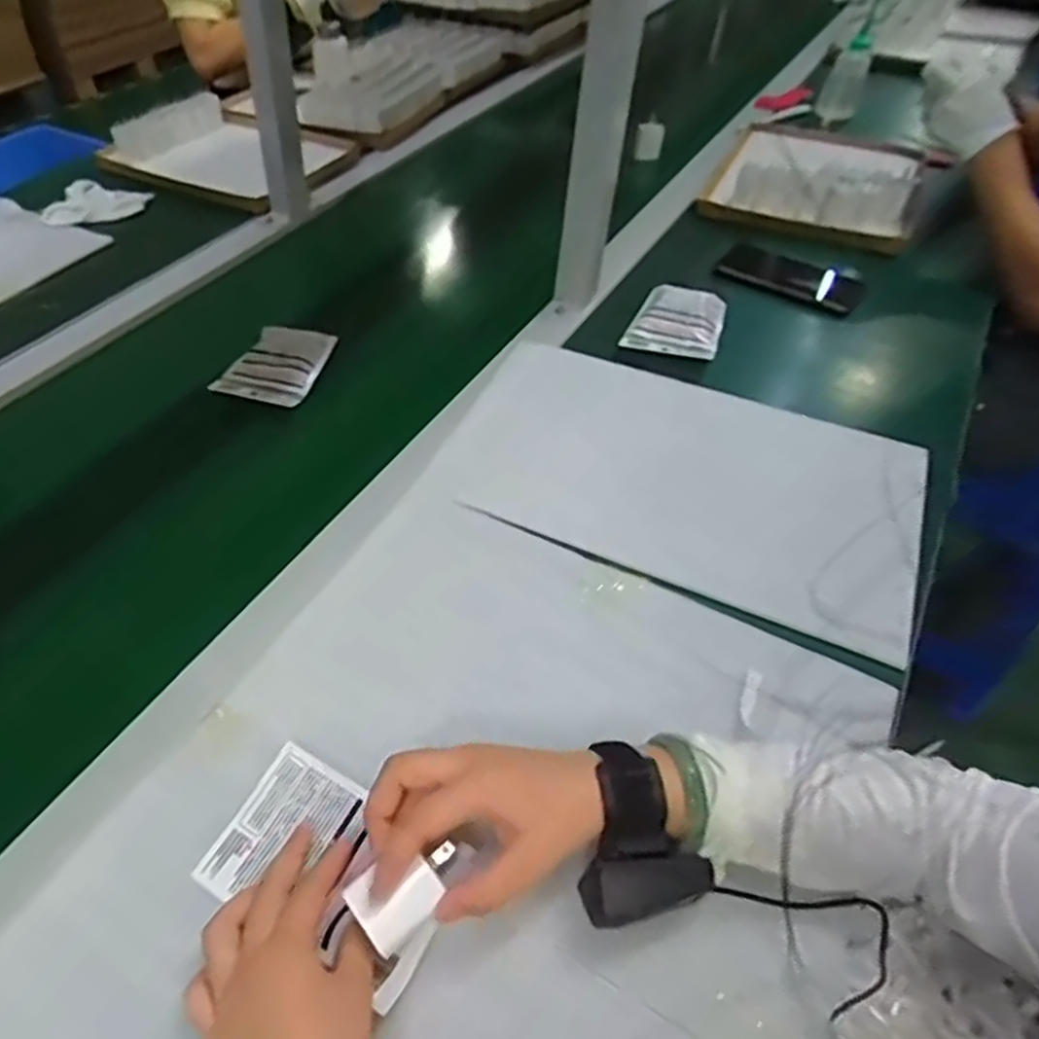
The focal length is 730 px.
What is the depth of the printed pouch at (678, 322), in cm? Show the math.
Edges: (634, 316), (722, 331)
True span: about 10.0 cm
Apparent span = sqrt((722 - 634)^2 + (331 - 316)^2) = 89 px
Depth = focal length * true span / apparent span = 730 * 10.0 / 89 = 82.0 cm
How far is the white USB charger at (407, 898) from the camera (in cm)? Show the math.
Edges: (363, 931), (454, 845)
True span: about 6.7 cm
Apparent span = sqrt((454 - 363)^2 + (931 - 845)^2) = 125 px
Depth = focal length * true span / apparent span = 730 * 6.7 / 125 = 39.1 cm
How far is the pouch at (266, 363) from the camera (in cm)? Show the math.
Edges: (208, 387), (337, 338)
True span: about 15.0 cm
Apparent span = sqrt((337 - 208)^2 + (387 - 338)^2) = 138 px
Depth = focal length * true span / apparent span = 730 * 15.0 / 138 = 79.3 cm
